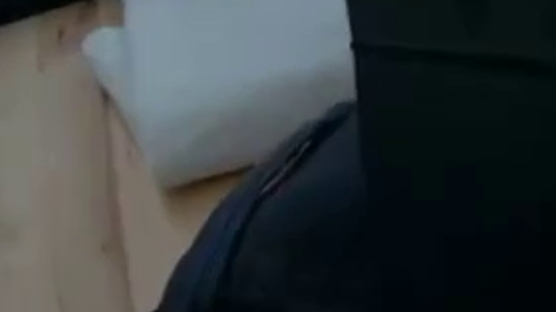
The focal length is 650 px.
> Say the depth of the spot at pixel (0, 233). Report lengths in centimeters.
Around 31.9 centimeters.
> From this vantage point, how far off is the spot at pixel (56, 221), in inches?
About 12.6 inches from the camera.
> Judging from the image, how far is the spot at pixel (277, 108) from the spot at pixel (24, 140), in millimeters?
Just about 163 millimeters.
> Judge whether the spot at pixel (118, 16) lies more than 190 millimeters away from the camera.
yes
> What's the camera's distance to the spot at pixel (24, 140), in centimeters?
37.8 centimeters, roughly.
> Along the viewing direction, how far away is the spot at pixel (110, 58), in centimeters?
Close to 37.7 centimeters.
